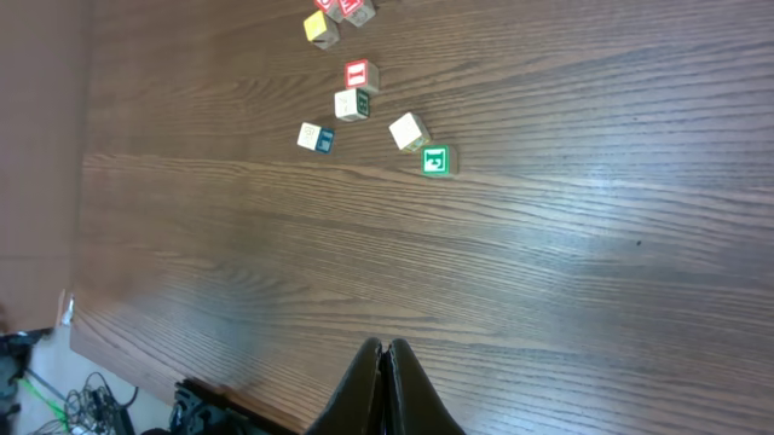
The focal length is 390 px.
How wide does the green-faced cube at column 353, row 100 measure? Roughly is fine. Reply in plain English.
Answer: That'd be about 4 cm.
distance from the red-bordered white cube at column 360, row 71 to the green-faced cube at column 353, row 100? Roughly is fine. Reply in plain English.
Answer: Somewhere around 3 cm.
